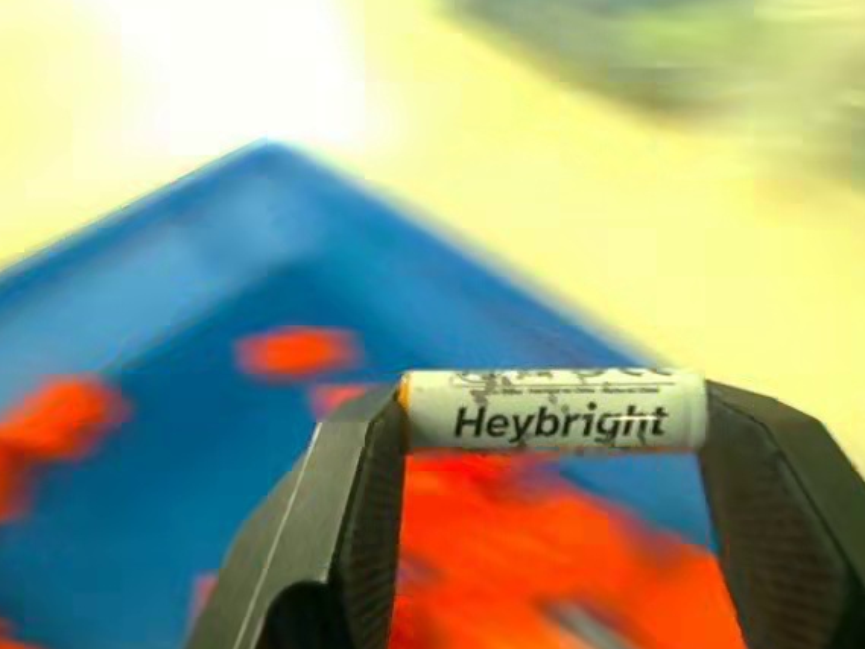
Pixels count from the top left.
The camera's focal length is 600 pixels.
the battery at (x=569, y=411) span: 4.4 centimetres.
